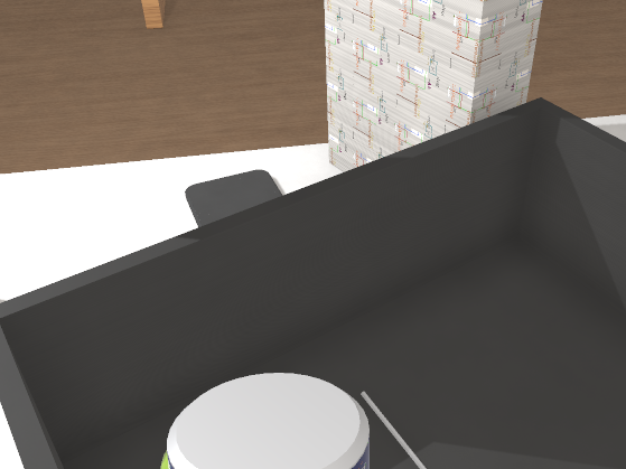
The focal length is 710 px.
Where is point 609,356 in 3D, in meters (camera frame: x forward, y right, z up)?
(0.456, 0.195, -0.080)

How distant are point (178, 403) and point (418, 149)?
0.216m

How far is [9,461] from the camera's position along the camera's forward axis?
0.422 metres

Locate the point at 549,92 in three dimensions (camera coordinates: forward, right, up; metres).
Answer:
(2.138, 0.728, 0.439)

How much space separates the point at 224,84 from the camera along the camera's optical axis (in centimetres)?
224.4

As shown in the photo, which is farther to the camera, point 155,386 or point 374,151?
point 374,151

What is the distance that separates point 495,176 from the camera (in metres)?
0.495

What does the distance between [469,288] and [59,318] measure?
0.930ft

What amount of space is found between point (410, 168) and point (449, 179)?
0.041 metres

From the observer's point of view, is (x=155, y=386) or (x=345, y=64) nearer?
(x=155, y=386)

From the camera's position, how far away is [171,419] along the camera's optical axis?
43.5 centimetres

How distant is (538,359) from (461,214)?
11.2 cm

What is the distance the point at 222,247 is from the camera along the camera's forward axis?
39.3cm

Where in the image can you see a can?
(270, 438)

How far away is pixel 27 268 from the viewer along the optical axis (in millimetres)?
555

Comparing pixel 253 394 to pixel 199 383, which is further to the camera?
pixel 199 383

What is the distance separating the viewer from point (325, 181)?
420 millimetres

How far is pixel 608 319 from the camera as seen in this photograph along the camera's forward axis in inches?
18.96
